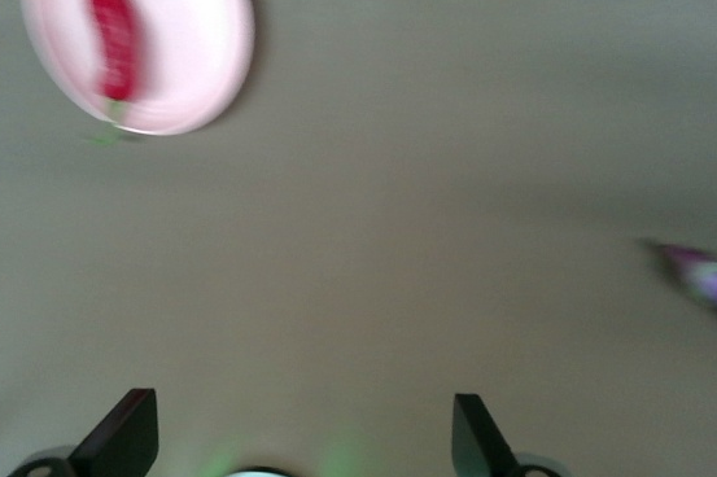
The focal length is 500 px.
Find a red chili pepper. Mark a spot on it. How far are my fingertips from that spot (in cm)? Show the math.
Where the fingertips would meet: at (305, 422), depth ~ 16.4 cm
Red chili pepper: at (113, 9), depth ~ 41.6 cm
Ahead = object depth - fingertip depth = 41.6 - 16.4 = 25.2 cm
Right of the fingertips ~ -17.7 cm
Down from the fingertips ~ -24.8 cm
Straight-line distance = sqrt(ahead**2 + right**2 + down**2) = sqrt(25.2**2 + (-17.7)**2 + (-24.8)**2) = 39.5 cm
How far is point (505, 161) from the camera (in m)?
0.449
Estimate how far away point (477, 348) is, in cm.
53.3
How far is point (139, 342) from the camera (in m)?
0.608
